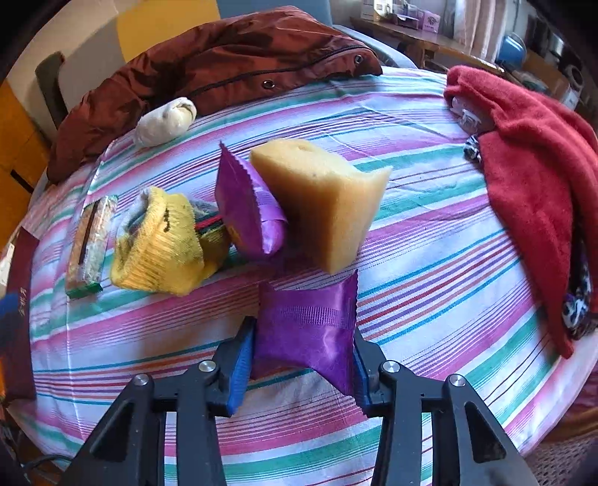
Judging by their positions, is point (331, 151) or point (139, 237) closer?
point (139, 237)

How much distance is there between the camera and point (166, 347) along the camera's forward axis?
0.405ft

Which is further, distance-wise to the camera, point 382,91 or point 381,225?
point 382,91

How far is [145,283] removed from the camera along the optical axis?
0.303 ft

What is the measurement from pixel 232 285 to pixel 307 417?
0.089m

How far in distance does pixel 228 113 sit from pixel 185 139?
6.0 centimetres

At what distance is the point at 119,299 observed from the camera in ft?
0.455

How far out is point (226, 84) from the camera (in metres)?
0.210

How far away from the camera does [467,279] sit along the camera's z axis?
0.125m

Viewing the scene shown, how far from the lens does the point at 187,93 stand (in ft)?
0.692

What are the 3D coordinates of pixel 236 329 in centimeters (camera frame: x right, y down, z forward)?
(-3.6, 3.9, 12.6)

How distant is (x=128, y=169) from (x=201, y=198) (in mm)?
142

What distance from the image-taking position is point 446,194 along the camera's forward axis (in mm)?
155

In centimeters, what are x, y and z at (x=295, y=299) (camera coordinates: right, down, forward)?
(-0.1, 1.6, 9.9)

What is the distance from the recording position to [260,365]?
0.327 feet

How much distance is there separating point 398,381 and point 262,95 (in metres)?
0.295

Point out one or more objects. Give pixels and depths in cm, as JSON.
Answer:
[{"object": "striped desk", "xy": [429, 262], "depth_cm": 13.3}]

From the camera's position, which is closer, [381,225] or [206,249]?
[206,249]
